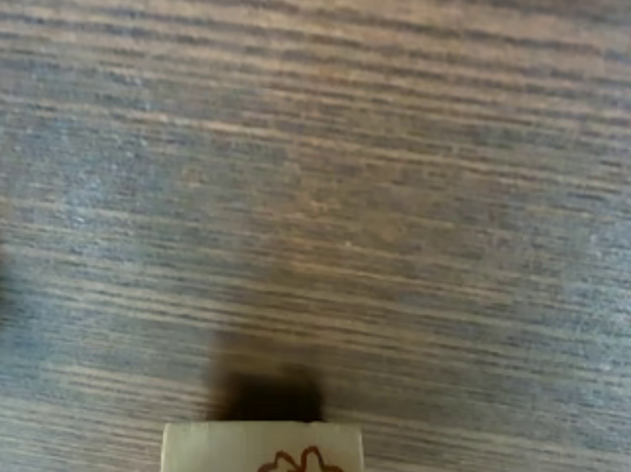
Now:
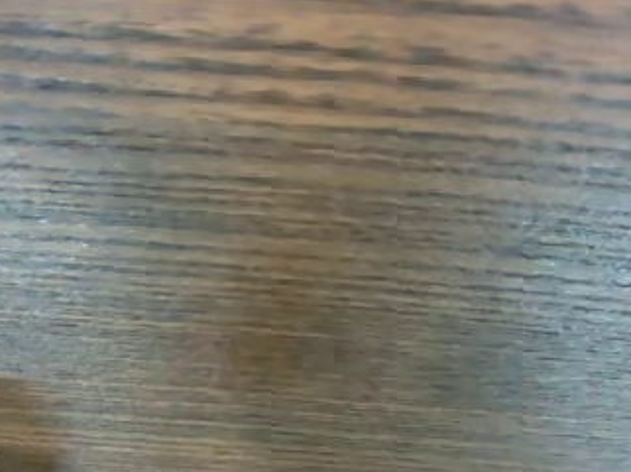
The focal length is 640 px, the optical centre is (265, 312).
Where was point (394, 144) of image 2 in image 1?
out of view
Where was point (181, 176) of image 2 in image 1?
out of view
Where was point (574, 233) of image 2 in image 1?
out of view
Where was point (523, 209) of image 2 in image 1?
out of view
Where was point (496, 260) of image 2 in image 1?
out of view
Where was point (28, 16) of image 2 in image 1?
out of view
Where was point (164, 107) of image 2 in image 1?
out of view
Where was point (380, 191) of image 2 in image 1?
out of view
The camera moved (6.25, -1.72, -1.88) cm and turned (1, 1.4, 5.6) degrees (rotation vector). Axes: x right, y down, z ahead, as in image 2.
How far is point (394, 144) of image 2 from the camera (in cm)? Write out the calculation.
Match in image 1: out of view, so can't triangulate
Depth ≈ 7.4 cm
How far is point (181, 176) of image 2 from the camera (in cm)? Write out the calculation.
Match in image 1: out of view, so can't triangulate
Depth ≈ 7.8 cm
